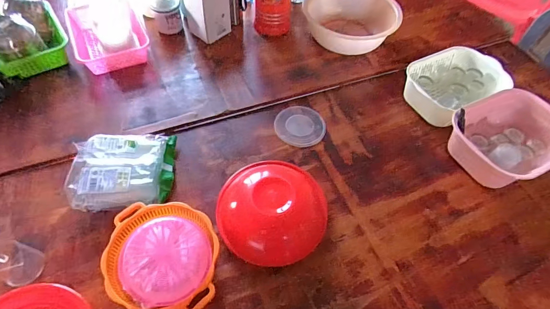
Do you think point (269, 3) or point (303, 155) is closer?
point (303, 155)

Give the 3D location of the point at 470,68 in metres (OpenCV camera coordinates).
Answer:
(0.593, -0.260, 1.012)

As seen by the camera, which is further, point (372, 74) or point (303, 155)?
point (372, 74)

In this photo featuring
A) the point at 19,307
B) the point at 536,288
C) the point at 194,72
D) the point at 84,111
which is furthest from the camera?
the point at 194,72

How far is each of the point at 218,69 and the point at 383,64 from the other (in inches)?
21.07

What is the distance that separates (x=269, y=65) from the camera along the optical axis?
3.634 ft

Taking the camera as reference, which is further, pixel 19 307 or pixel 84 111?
pixel 84 111

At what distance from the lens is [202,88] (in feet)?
3.29

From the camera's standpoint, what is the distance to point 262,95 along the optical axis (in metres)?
1.00

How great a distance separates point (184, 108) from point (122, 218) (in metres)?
0.38

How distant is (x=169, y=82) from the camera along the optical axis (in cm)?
102.7

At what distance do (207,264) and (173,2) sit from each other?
2.840ft

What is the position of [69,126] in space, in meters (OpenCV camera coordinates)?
(-0.563, -0.077, 0.916)

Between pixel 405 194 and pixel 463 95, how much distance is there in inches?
13.57

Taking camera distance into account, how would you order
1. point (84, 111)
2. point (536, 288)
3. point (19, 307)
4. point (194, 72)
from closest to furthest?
point (19, 307) → point (536, 288) → point (84, 111) → point (194, 72)

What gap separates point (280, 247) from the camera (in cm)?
72.1

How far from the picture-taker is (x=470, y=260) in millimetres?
732

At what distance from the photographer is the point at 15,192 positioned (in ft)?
2.62

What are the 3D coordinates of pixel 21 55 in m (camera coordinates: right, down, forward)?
(-0.725, -0.284, 0.954)

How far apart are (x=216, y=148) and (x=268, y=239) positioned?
0.31m

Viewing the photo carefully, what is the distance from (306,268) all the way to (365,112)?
51.7 cm

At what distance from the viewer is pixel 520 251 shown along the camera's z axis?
2.426 ft

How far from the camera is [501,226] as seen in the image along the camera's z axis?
75.2cm
